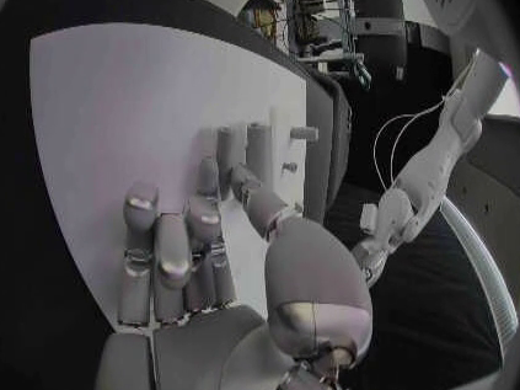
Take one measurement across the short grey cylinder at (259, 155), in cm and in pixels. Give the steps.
Actual size ~ 2.5 cm
Edge pixels: (246, 155), (272, 155)
Apparent size = 272 - 246 = 26 px
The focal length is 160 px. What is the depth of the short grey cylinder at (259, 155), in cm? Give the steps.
Depth = focal length * actual size / apparent size = 160 * 2.5 / 26 = 15.4 cm
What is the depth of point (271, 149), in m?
0.15
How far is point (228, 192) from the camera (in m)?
0.15
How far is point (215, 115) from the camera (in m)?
0.13
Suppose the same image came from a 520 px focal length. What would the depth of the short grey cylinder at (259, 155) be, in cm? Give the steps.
Depth = focal length * actual size / apparent size = 520 * 2.5 / 26 = 50.0 cm
